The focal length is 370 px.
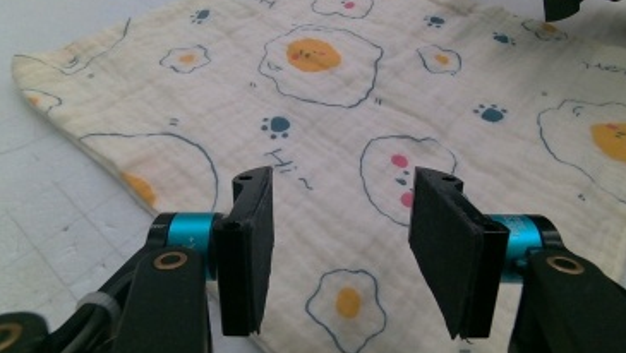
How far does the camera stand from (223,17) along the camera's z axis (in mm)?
257

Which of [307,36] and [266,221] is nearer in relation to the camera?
[266,221]

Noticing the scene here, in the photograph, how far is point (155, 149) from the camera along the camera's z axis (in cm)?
17.6

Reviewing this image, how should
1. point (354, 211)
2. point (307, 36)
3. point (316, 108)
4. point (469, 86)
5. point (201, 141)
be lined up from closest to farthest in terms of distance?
1. point (354, 211)
2. point (201, 141)
3. point (316, 108)
4. point (469, 86)
5. point (307, 36)

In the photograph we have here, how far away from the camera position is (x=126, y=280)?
6.9 centimetres

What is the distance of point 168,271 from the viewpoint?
0.06 meters

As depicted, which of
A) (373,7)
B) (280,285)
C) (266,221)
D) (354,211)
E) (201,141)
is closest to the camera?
(266,221)

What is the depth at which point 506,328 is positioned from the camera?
0.433ft

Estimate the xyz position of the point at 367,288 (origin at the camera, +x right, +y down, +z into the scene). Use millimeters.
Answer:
(20, 42, 138)

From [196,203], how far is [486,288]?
121mm

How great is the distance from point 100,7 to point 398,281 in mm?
269

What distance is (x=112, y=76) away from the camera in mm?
210

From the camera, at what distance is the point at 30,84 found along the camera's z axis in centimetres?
20.1

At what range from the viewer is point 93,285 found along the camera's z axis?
0.435 ft

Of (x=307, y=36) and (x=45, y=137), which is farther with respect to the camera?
(x=307, y=36)

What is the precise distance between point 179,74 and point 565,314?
0.694ft

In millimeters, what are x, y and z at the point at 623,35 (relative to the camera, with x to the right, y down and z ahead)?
(224, -102, 271)

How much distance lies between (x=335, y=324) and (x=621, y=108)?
213mm

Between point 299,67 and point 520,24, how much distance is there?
0.17 m

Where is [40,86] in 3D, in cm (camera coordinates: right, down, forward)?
(-15.0, -5.0, 20.1)

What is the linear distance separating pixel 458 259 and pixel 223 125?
0.468 ft

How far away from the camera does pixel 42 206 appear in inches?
6.00

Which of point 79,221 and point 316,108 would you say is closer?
point 79,221
